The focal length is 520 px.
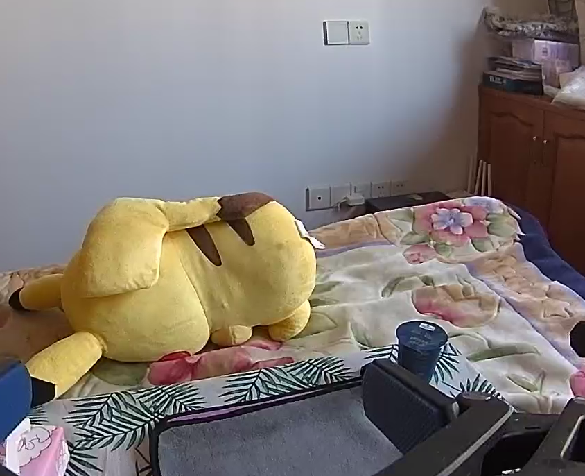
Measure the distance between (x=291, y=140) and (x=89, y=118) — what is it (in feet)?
2.22

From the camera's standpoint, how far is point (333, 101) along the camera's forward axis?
174.0cm

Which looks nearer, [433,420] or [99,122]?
[433,420]

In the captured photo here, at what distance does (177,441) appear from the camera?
0.53 meters

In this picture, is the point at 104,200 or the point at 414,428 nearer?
the point at 414,428

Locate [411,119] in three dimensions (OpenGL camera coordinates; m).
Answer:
(0.449, 0.434, -1.848)

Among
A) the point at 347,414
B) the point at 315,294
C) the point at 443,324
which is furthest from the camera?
the point at 315,294

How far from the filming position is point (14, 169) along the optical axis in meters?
1.49

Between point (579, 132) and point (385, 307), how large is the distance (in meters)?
1.05

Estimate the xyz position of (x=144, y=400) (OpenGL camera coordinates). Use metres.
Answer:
(-0.178, -0.201, -0.598)

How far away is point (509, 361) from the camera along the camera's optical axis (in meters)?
0.71

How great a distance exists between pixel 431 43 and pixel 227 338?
4.815 ft

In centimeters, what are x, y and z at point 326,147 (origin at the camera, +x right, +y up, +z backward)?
(12.4, 31.4, -179.2)

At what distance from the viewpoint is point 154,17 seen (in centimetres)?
146.0

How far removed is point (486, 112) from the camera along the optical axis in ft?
6.17

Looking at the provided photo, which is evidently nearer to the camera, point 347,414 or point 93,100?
point 347,414

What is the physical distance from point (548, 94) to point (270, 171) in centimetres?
101.4

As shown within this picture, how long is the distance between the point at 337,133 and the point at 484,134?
24.41 inches

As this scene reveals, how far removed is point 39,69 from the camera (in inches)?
55.18

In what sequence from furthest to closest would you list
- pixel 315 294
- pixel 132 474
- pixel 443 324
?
1. pixel 315 294
2. pixel 443 324
3. pixel 132 474

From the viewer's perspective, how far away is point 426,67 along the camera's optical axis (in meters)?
1.79

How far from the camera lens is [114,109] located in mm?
1528

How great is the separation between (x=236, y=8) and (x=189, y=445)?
1.39 metres
